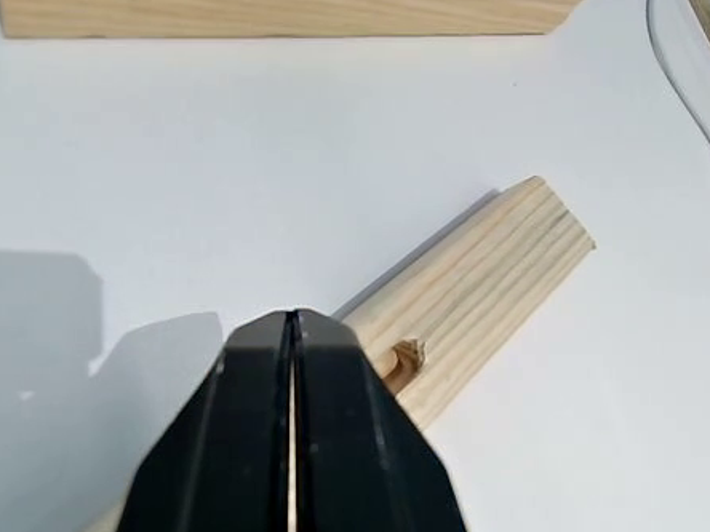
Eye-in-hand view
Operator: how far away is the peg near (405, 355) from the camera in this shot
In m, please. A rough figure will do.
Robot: 0.14
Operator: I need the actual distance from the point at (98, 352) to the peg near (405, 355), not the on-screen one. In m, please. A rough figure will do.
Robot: 0.08
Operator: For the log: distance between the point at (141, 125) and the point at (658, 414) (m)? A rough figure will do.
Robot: 0.23
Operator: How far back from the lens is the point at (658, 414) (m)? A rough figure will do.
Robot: 0.22
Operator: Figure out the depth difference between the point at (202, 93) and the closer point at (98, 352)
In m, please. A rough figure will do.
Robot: 0.04
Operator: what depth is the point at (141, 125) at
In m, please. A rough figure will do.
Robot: 0.14
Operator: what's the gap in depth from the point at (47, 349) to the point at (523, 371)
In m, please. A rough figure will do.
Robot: 0.08
